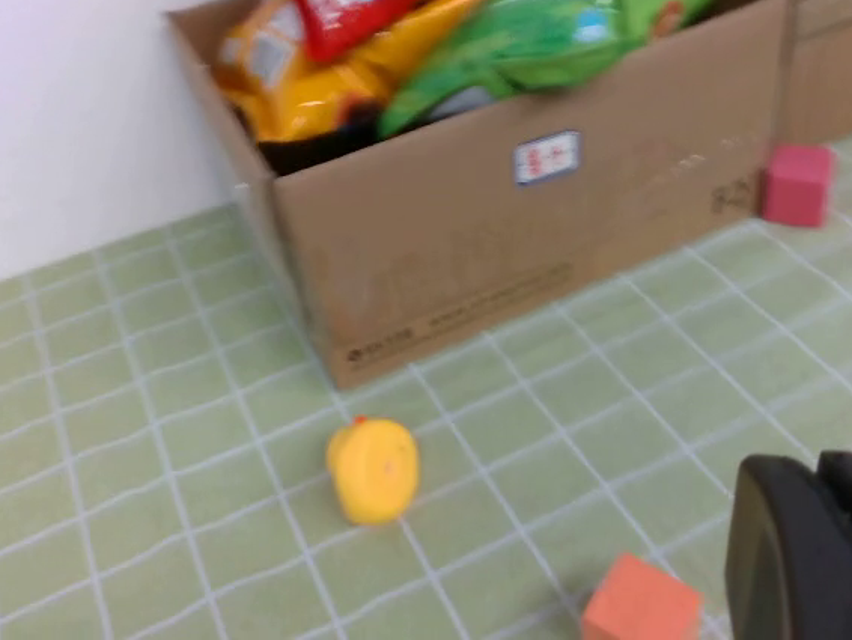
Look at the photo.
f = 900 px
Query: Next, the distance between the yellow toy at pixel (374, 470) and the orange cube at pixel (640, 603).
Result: 13.7 centimetres
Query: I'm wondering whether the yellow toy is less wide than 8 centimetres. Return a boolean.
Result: true
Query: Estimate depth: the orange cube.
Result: 37.3 centimetres
